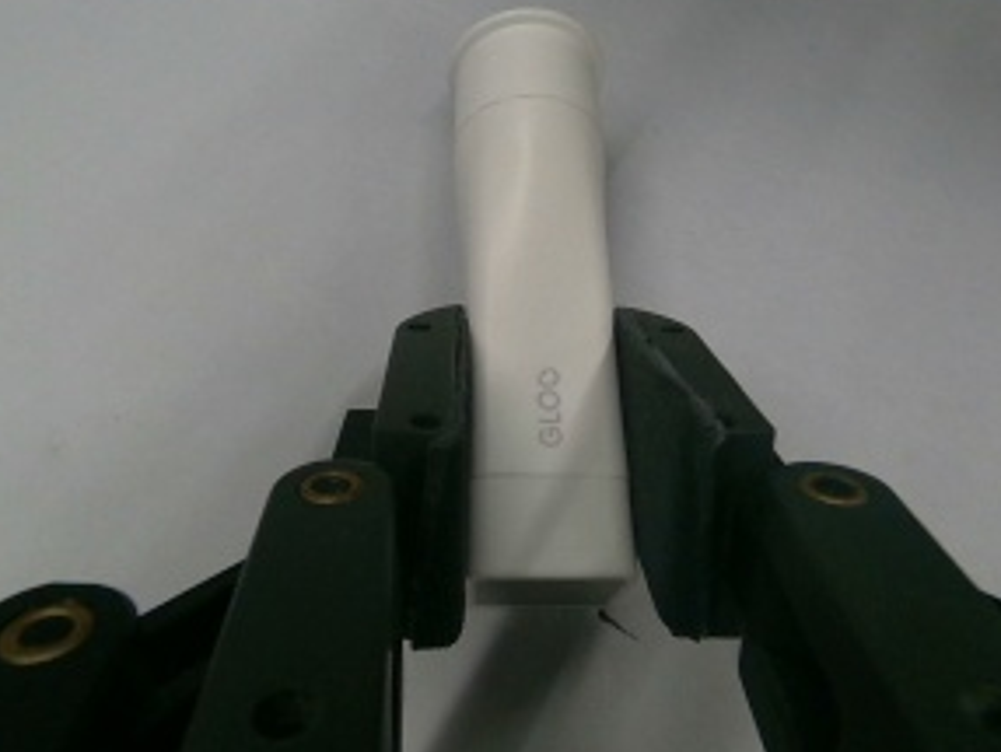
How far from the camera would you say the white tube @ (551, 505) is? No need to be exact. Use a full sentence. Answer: The white tube @ (551, 505) sits 9 cm from the camera.
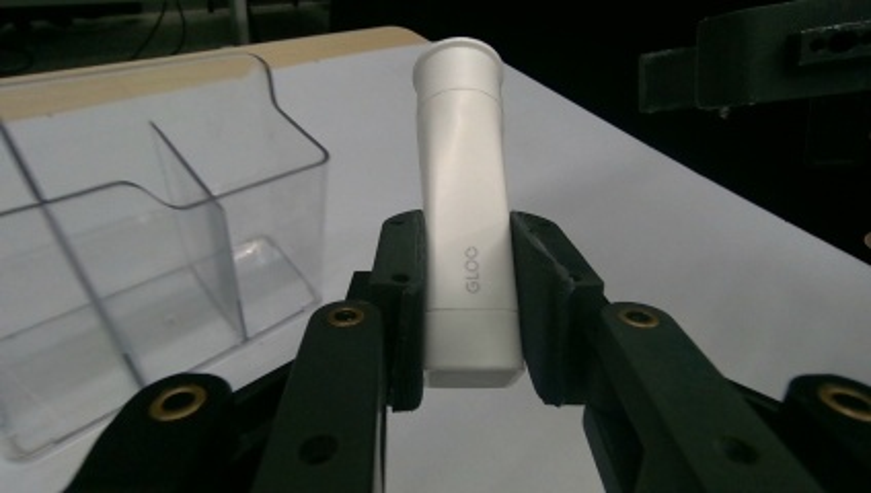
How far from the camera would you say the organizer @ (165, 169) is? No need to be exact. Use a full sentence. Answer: The organizer @ (165, 169) sits 18 cm from the camera.
